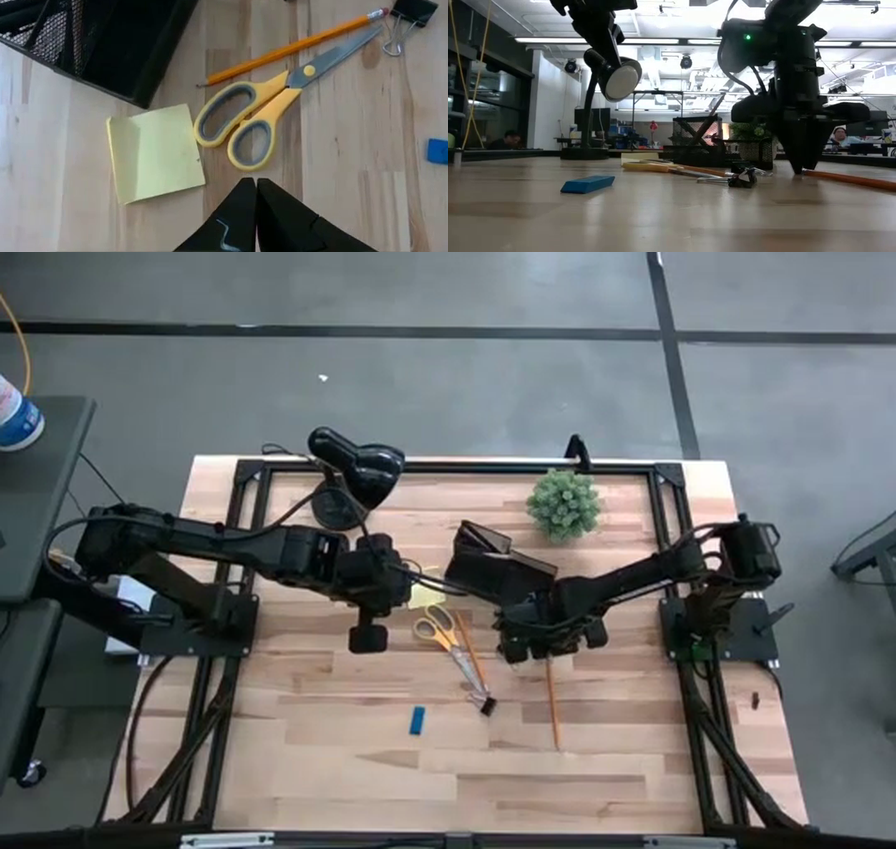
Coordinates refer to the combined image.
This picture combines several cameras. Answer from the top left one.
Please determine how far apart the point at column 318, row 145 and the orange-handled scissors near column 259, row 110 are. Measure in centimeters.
6.1 cm
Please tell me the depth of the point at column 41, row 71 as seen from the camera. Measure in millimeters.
310 mm
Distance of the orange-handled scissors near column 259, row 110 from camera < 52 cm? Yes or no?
yes
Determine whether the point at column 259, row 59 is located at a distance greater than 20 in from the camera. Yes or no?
no
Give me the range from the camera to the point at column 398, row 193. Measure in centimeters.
25.0 cm
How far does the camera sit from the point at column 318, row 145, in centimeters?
26.5 cm
